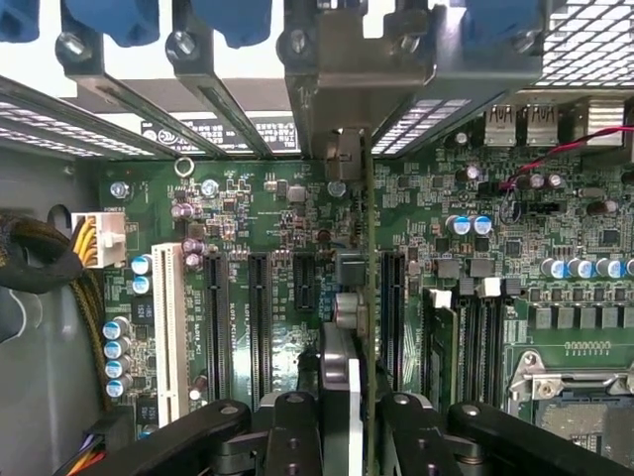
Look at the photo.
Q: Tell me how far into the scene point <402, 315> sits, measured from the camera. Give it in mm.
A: 177 mm
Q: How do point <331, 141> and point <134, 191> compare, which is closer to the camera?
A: point <331, 141>
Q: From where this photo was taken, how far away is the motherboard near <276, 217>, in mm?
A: 180 mm
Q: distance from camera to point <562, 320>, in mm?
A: 178 mm
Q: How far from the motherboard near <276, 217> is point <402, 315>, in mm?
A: 73 mm
